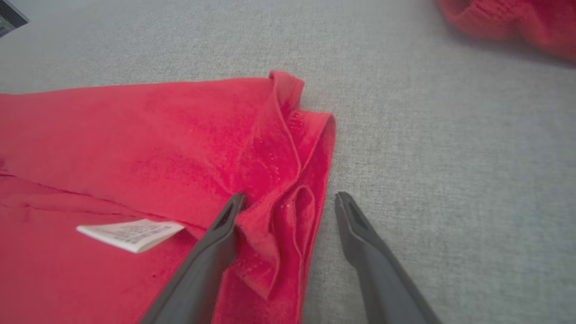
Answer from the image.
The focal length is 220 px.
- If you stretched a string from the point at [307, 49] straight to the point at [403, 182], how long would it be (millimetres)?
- 105 mm
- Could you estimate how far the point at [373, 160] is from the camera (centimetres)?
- 10.6 cm
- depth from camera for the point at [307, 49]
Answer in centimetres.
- 14.4 cm
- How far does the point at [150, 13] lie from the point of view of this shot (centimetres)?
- 22.0 cm
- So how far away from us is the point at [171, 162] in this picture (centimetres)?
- 12.0 cm
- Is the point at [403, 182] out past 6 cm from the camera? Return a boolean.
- true
